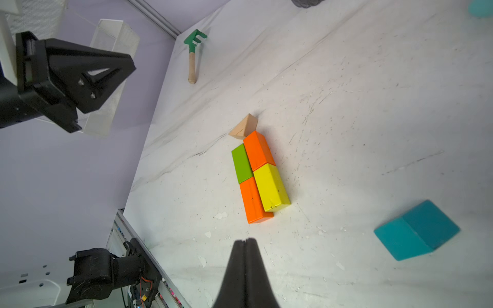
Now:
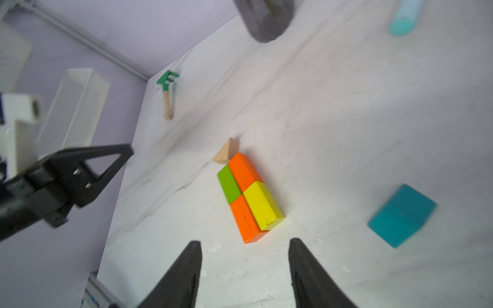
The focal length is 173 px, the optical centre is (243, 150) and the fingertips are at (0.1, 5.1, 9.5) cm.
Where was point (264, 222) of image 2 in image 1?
[269, 205]
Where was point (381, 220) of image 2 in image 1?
[389, 230]
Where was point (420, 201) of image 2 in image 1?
[441, 222]
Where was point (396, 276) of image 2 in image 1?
[390, 285]
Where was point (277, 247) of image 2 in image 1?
[278, 229]
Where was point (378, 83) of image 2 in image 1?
[433, 78]
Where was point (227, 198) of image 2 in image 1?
[238, 175]
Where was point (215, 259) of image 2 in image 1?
[220, 225]
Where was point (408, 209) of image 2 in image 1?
[423, 227]
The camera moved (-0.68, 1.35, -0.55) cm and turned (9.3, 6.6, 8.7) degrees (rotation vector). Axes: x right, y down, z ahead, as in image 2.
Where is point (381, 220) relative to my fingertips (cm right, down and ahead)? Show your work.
Match in image 1: (389, 230)
Lens distortion: small
With the camera's turn undone = (389, 230) rotated by (-9.3, -6.6, -8.7) degrees = (379, 235)
Shift in y = 235 - 220 = 15 px
Pixels from centre = 235 - 150 = 85 px
Depth = (focal length * move down - pixels from centre * move ahead) / shift = (173 * 1.35 - 85 * (-0.55)) / 15 = (233.55 - (-46.75)) / 15 = 280.3 / 15 = 18.7 cm
Right of the camera ≈ 15.0 cm
Down from the camera ≈ 7.1 cm
From the fingertips = (right, down, depth) - fingertips = (15.0, 7.1, 18.7) - (0.1, 5.1, 9.5) = (14.9, 2.0, 9.2) cm
Would closing now pinch that exact spot? no
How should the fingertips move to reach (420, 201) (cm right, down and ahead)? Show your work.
Match in image 1: (441, 222)
Lens distortion: small
With the camera's turn undone = (441, 222) rotated by (-9.3, -6.6, -8.7) degrees = (420, 217)
Shift in y = 217 - 201 = 16 px
Pixels from centre = 217 - 150 = 67 px
Depth = (focal length * move down - pixels from centre * move ahead) / shift = (173 * 1.35 - 67 * (-0.55)) / 16 = (233.55 - (-36.85)) / 16 = 270.4 / 16 = 16.9 cm
Right of the camera ≈ 17.4 cm
Down from the camera ≈ 4.7 cm
From the fingertips = (right, down, depth) - fingertips = (17.4, 4.7, 16.9) - (0.1, 5.1, 9.5) = (17.3, -0.4, 7.4) cm
Would closing now pinch that exact spot? no
